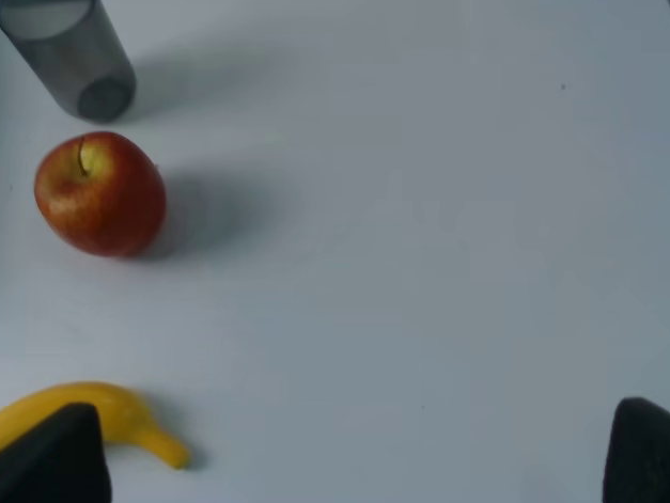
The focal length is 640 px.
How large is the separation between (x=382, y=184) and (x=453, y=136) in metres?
0.067

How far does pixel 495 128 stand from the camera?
1.582 ft

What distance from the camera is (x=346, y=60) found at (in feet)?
1.717

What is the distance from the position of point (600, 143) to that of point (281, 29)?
10.62 inches

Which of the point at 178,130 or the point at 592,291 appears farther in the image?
the point at 178,130

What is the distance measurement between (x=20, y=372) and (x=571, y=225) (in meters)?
0.379

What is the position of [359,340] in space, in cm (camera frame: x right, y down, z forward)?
(1.6, 5.8, 41.7)

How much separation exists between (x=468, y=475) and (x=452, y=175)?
0.207 metres

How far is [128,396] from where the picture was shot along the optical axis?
0.387m

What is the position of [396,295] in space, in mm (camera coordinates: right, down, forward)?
(41, 29, 429)

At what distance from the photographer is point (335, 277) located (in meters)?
0.439

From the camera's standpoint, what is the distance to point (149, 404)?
40.7 centimetres

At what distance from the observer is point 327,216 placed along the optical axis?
461 millimetres

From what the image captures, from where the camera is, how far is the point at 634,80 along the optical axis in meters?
0.491

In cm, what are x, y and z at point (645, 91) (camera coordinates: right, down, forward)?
(23.1, -11.9, 48.6)

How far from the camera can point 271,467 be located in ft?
1.260

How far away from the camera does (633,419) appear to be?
4.19 inches

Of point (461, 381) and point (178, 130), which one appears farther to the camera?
point (178, 130)

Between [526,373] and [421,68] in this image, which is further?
[421,68]

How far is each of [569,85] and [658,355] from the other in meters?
0.213

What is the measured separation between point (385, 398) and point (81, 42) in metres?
0.318
